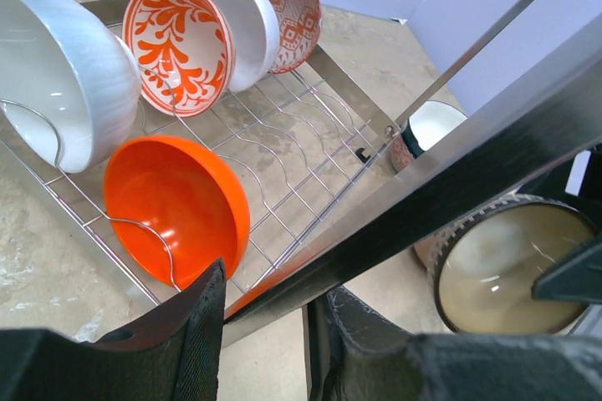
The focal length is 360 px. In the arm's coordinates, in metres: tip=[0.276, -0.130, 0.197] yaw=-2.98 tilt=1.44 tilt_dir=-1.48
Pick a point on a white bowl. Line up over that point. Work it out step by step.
White bowl: pixel (28, 27)
Spot straight below the gripper: (167, 348)
Error right in the picture ~ -0.142 m
Error up in the picture ~ 0.153 m
Picture right, in the arm's axes = (cos(yaw), sin(yaw)) = (cos(-2.98), sin(-2.98)) = (-0.987, -0.161)
Picture up, in the arm's axes = (-sin(yaw), cos(yaw)) = (0.161, -0.987)
Move = error right * picture right + error up * picture up = -0.142 * (-0.987, -0.161) + 0.153 * (0.161, -0.987) = (0.165, -0.128) m
New position = tip + move = (0.276, -0.130) + (0.165, -0.128) = (0.441, -0.258) m
Length of the move = sqrt(0.165**2 + (-0.128)**2) = 0.209 m
Lined up to begin with (within 0.02 m)? 0.209 >= 0.02, so no
